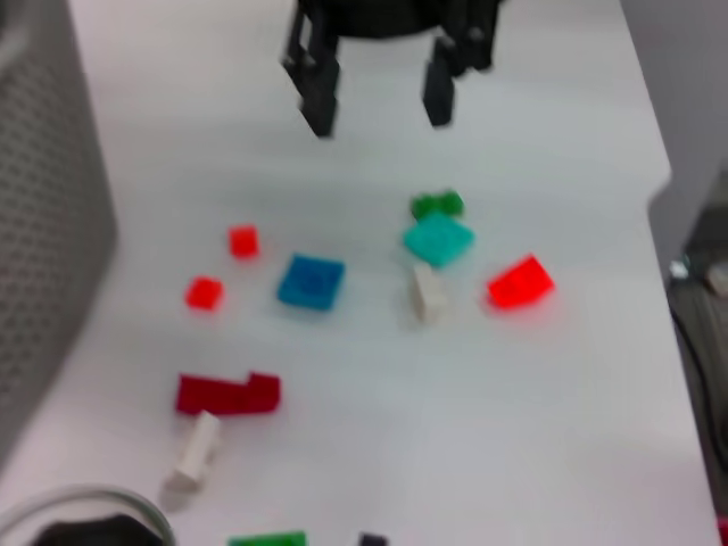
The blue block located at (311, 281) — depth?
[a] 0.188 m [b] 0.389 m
[b]

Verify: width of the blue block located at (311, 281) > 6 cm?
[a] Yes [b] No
[b]

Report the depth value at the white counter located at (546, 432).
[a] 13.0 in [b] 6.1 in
[a]

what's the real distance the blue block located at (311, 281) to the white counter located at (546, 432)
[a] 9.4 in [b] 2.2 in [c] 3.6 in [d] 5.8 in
[d]

